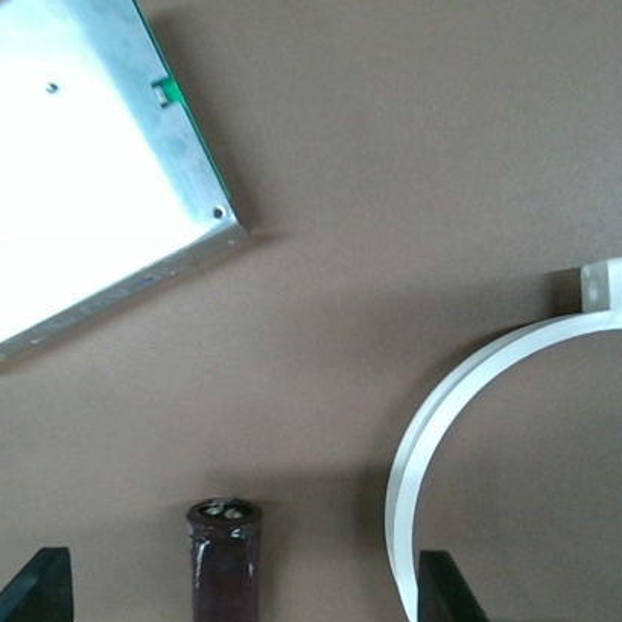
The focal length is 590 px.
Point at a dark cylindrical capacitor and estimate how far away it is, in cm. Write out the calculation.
Pixel: (227, 589)
Opposite edges: (192, 588), (259, 588)
Span in pixels = 259 - 192 = 67 px
Real span: about 2.6 cm
Distance = focal length * real span / span in pixels = 590 * 2.6 / 67 = 22.9 cm
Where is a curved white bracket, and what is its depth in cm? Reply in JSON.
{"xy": [440, 412], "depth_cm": 21.1}
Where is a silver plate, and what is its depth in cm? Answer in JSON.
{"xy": [12, 178], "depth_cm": 19.9}
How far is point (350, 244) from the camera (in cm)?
23.2
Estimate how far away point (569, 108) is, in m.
0.223
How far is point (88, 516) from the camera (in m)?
0.248
